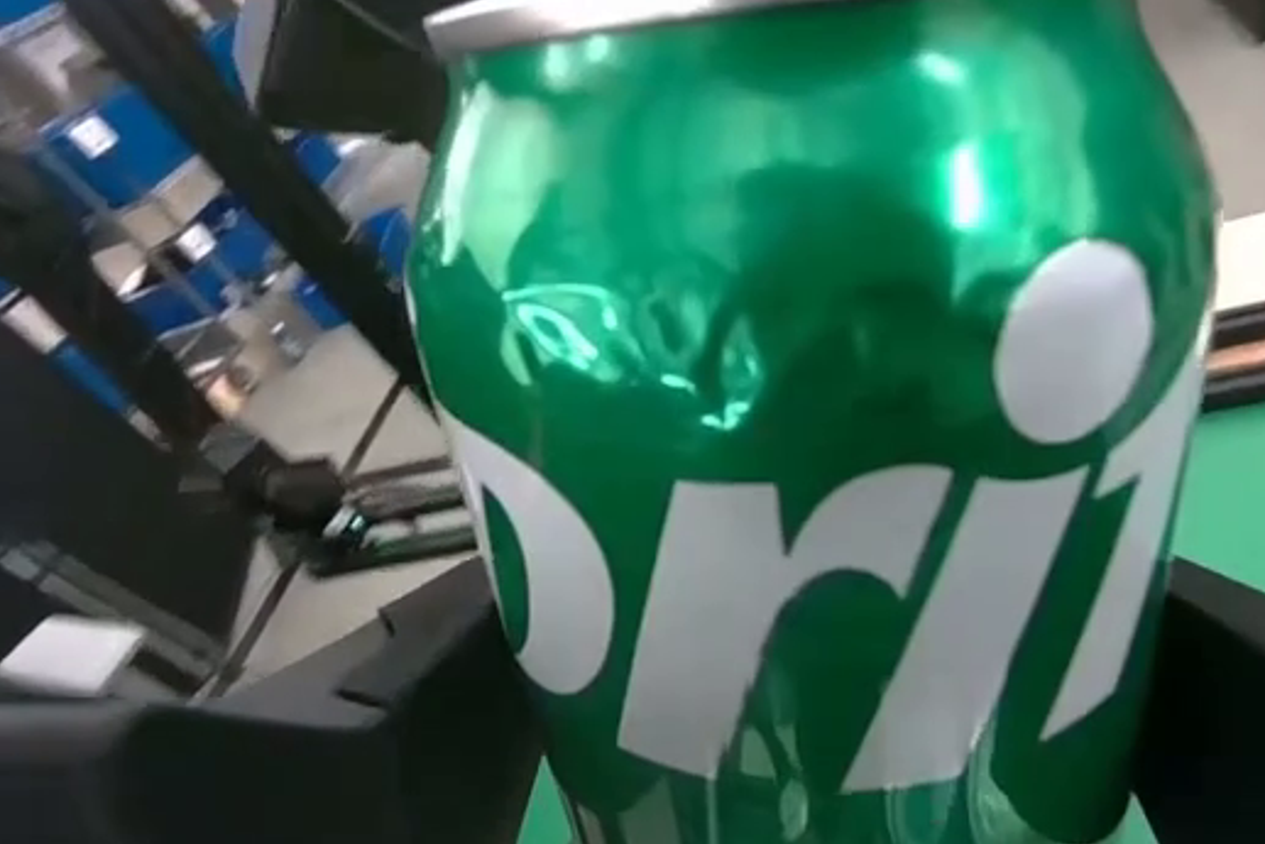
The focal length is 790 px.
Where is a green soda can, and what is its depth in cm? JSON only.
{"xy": [813, 258], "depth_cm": 5.1}
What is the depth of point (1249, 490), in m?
0.455
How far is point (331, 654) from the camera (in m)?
0.066
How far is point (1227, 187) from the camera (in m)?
1.878
